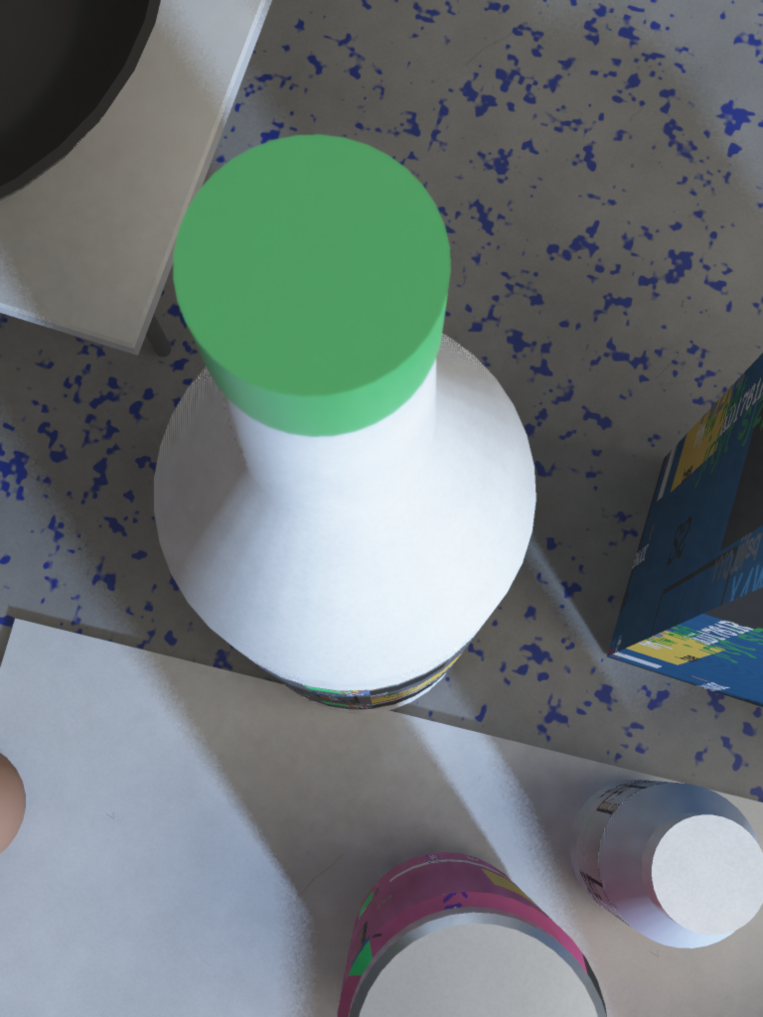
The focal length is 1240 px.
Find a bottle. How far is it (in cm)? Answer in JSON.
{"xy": [335, 431], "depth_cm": 14.6}
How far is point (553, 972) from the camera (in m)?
0.265
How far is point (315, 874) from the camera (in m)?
0.412
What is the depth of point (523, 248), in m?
0.457
